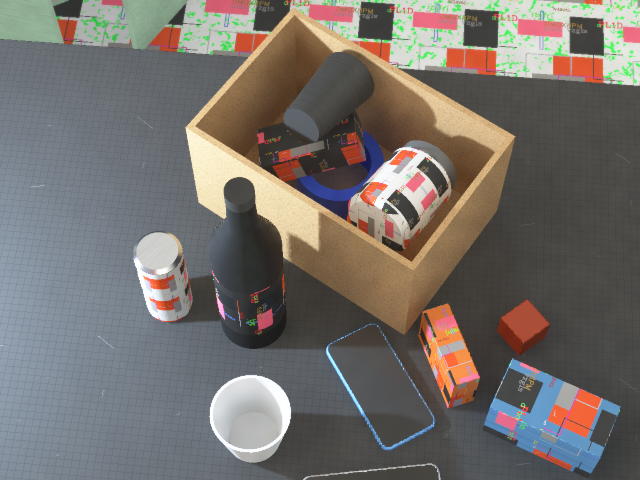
1. Find the depth of the bottle at (248, 270). (Unit: cm)
131 centimeters
2. How much distance lies between the can at (163, 275) and the cube at (523, 327), point to point in cm?
41 centimeters
3. What is the depth value of the box at (312, 156) in cm?
149 centimeters
4. From this vantage point, how far off is the cube at (523, 327) in cm?
145 centimeters
5. Need depth of the can at (163, 275) from the camera. (Unit: cm)
138 centimeters
